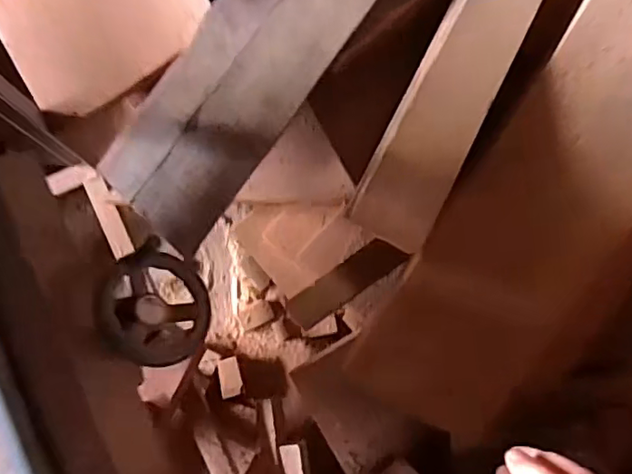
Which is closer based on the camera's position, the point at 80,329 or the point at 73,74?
the point at 80,329

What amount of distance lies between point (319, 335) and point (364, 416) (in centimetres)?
18.4

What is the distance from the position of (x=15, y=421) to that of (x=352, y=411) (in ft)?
2.240

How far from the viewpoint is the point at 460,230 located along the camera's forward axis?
0.864 metres

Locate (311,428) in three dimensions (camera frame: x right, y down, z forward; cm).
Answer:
(-0.8, 34.2, 105.4)

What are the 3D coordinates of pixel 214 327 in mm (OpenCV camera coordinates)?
(-204, 182, 1180)

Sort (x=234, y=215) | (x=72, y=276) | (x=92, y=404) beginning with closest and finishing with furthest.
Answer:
(x=92, y=404), (x=72, y=276), (x=234, y=215)

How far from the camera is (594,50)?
0.788m

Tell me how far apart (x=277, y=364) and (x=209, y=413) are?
157 millimetres

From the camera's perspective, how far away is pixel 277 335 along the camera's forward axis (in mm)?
1166

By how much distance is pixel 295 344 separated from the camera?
116.5cm

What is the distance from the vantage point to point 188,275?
61.7 centimetres

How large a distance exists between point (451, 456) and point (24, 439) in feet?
2.523

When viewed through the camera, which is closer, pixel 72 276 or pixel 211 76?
pixel 72 276

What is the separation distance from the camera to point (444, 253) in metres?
0.871

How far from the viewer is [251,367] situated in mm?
1144

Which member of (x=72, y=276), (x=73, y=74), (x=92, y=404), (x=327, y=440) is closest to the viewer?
(x=92, y=404)

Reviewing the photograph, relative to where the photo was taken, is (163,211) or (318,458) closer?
(163,211)

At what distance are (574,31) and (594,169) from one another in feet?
0.626

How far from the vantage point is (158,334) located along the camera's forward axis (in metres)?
0.605

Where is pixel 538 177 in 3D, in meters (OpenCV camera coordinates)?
(0.317, -0.085, 0.834)

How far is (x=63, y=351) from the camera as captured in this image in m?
0.550

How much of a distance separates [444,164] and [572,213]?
0.747 ft
